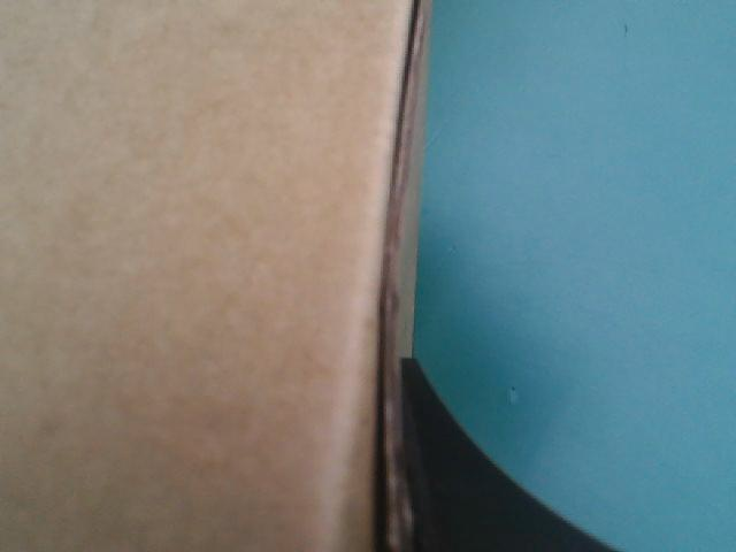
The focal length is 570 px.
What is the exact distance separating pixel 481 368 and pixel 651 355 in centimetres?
6.9

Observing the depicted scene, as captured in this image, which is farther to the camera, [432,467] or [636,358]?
[636,358]

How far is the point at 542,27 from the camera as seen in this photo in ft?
0.857

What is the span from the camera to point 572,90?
25.5cm

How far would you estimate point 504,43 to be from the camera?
0.263 meters

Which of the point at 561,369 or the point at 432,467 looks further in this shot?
the point at 561,369

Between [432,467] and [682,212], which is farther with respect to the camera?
[682,212]

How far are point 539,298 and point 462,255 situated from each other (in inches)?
1.48

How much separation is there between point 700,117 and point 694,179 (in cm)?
2.7

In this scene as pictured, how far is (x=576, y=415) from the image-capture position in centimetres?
23.8

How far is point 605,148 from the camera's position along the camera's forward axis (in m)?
0.249

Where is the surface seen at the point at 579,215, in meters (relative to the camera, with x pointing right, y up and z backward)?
(0.092, 0.015, -0.248)

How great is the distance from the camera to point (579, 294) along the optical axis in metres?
0.244

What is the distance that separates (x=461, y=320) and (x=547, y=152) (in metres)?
0.084

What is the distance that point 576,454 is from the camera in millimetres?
236

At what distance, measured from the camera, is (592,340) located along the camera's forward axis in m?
0.240

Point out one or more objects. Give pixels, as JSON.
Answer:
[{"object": "box", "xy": [183, 276]}]

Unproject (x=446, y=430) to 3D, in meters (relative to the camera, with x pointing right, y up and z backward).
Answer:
(0.013, -0.028, -0.089)
